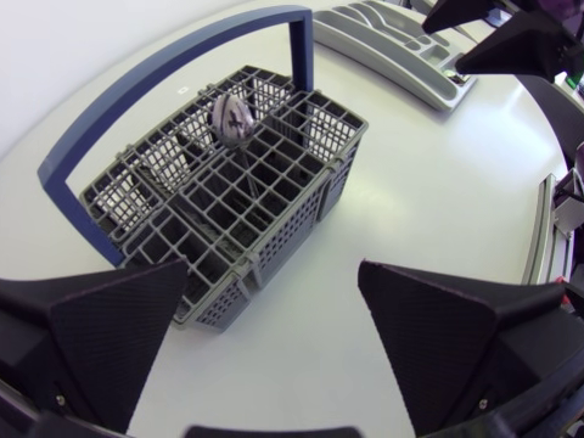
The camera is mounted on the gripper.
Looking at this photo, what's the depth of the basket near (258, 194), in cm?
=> Its depth is about 19.5 cm.
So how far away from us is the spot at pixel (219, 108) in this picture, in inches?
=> The spot at pixel (219, 108) sits about 7.1 in away.
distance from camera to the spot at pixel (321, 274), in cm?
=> 28.5 cm, roughly.
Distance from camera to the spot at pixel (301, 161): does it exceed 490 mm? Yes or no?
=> no
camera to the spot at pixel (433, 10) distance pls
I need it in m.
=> 0.168 m from the camera.
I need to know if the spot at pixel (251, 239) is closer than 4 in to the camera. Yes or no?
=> no
